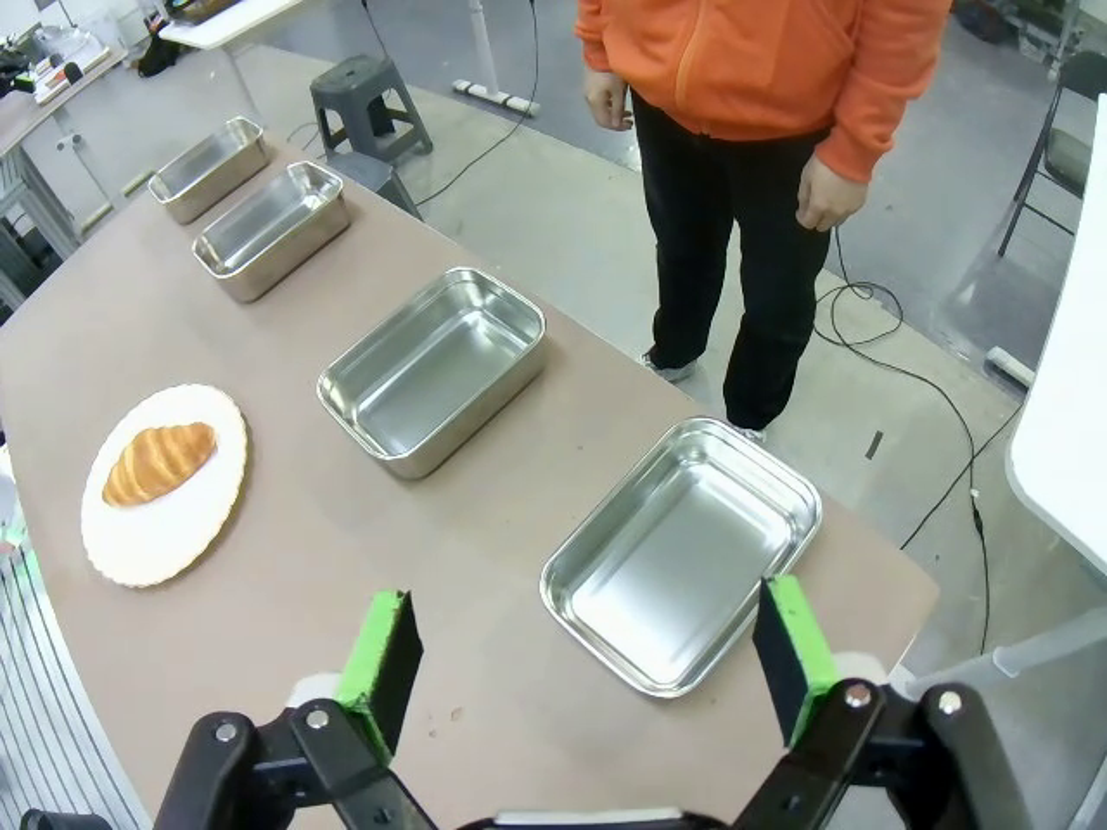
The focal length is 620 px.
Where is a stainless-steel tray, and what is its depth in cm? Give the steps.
Pixel: (440, 367)
Edges: (357, 440), (519, 294)
Size in pixels = sqrt((519 - 357)**2 + (440 - 294)**2) = 218 px
Physical size ~ 19.1 cm
Distance from the camera = focal length * physical size / size in pixels = 620 * 19.1 / 218 = 54.3 cm
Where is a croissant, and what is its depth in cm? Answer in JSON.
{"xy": [163, 457], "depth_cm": 51.3}
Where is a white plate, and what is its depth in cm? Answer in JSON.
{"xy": [140, 545], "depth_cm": 50.2}
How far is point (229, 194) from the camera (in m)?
0.79
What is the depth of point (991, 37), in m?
2.45
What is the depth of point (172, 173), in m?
0.80
